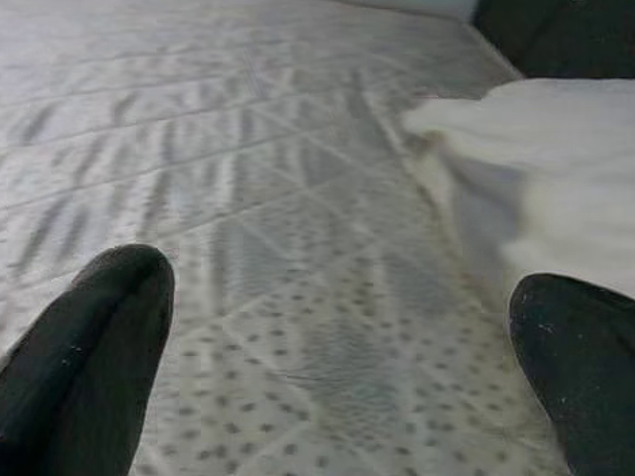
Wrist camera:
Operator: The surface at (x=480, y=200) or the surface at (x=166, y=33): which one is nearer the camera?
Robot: The surface at (x=480, y=200) is closest.
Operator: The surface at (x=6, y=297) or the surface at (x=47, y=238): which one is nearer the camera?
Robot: The surface at (x=6, y=297) is closest.
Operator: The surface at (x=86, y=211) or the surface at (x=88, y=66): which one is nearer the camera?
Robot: The surface at (x=86, y=211) is closest.
